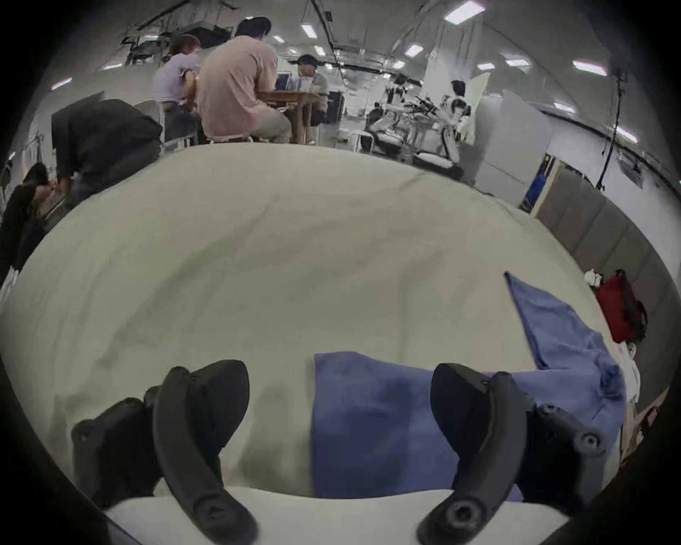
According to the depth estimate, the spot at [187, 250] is 6.8 in from the camera.
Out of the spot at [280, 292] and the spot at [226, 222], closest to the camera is the spot at [280, 292].
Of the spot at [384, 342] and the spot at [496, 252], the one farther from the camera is the spot at [496, 252].
